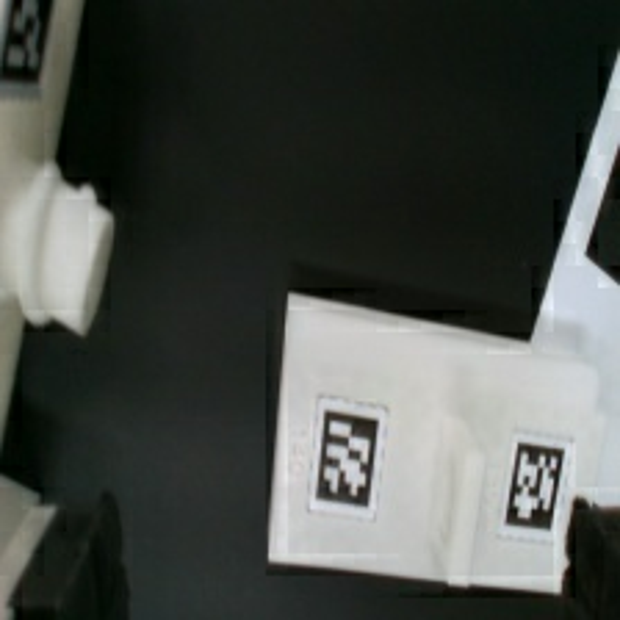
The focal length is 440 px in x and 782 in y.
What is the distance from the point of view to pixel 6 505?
5.68 inches

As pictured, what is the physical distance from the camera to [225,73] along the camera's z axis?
14.4 centimetres

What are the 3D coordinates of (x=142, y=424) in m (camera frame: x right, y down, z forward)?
(-0.061, 0.024, 0.156)

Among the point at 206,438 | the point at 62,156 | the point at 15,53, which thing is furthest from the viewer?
the point at 206,438

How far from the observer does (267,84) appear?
146 millimetres

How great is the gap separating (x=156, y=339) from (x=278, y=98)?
6.3cm

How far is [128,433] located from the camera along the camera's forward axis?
156 mm

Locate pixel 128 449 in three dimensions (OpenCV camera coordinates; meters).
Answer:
(-0.066, 0.029, 0.157)

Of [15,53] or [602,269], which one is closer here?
[15,53]

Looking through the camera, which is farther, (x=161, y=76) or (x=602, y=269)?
(x=602, y=269)

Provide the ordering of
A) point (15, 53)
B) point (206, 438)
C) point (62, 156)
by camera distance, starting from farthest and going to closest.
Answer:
1. point (206, 438)
2. point (62, 156)
3. point (15, 53)

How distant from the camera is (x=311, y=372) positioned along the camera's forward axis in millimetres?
150

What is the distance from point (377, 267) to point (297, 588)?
0.079 meters

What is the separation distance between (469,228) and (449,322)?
0.021 metres

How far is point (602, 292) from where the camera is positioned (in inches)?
6.88

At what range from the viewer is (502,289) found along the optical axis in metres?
0.169

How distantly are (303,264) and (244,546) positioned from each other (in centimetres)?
6.6

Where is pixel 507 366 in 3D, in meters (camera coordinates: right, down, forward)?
(0.070, 0.013, 0.160)

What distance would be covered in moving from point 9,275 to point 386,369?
11.1 cm

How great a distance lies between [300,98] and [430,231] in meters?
0.055

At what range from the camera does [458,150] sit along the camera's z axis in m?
0.158

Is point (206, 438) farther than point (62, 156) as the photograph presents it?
Yes

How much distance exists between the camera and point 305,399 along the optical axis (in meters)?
0.151
